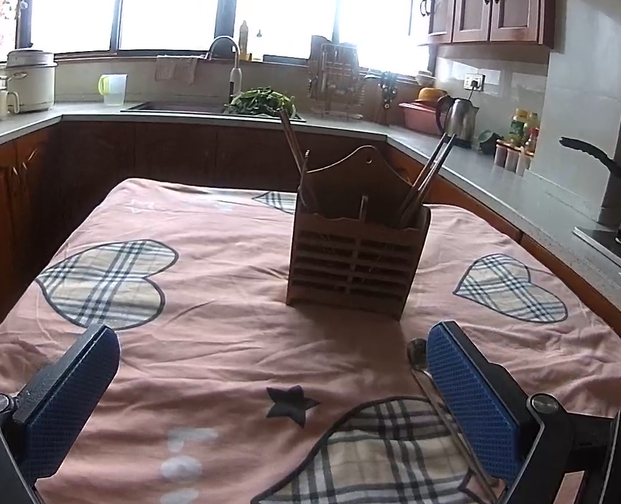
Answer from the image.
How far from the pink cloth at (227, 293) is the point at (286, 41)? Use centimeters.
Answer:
198.4
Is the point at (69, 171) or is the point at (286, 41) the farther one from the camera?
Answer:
point at (286, 41)
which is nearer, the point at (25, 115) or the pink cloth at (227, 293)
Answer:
pink cloth at (227, 293)
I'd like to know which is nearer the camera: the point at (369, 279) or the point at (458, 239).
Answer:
point at (369, 279)
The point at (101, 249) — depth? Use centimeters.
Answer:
46.5
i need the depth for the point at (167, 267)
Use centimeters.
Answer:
46.3
